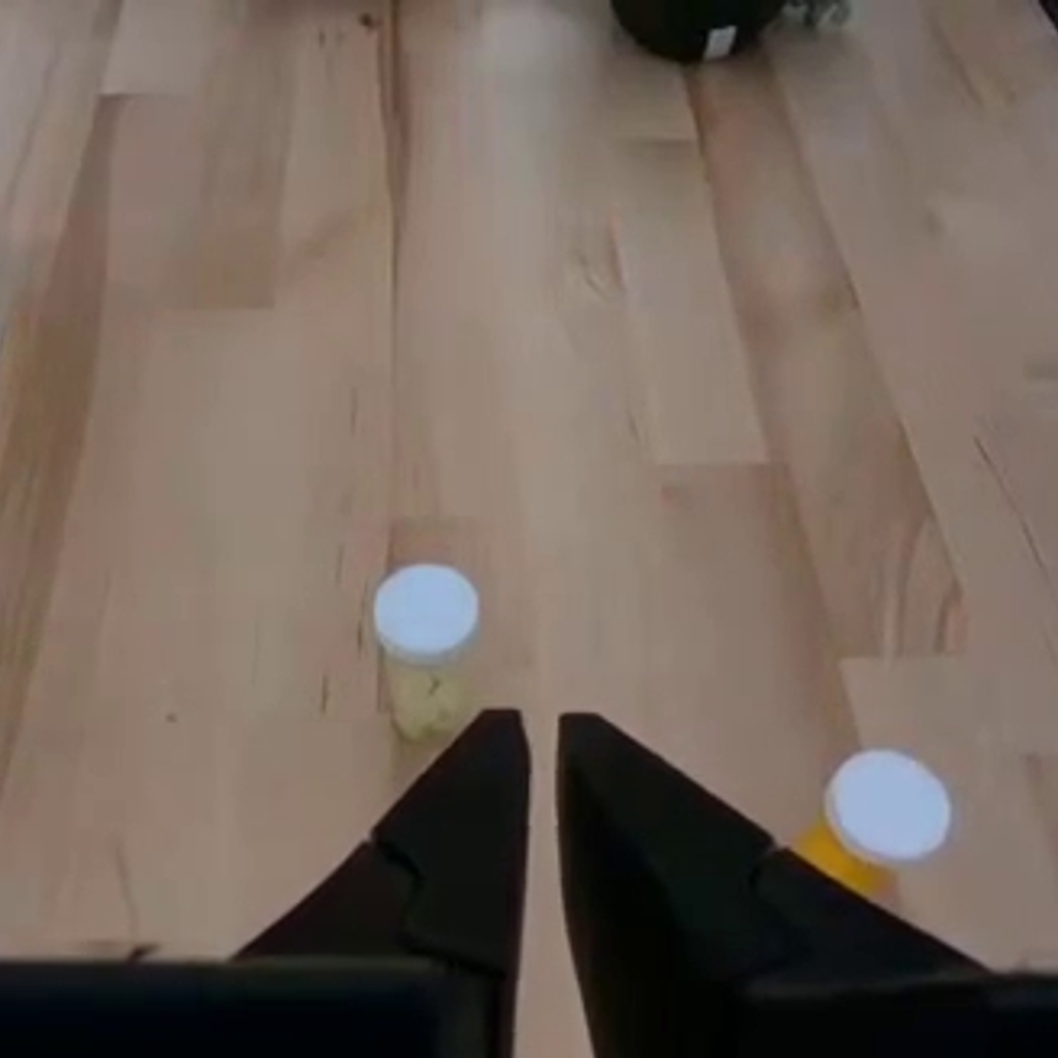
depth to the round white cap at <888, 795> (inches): 9
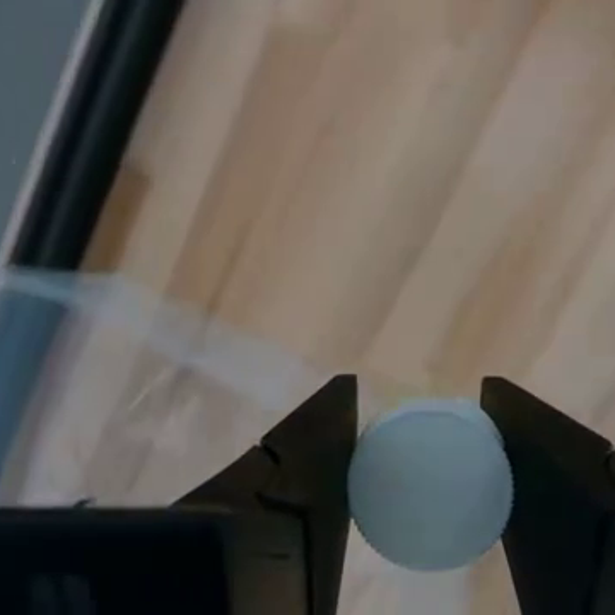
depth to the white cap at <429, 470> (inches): 3
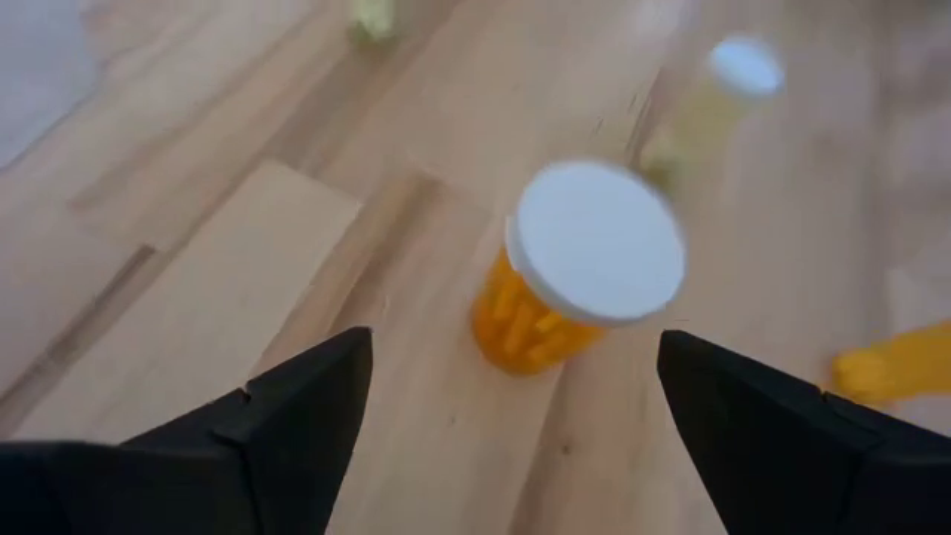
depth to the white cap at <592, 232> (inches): 5
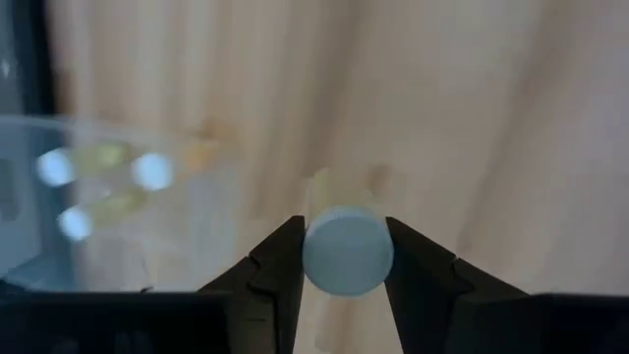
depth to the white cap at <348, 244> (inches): 3
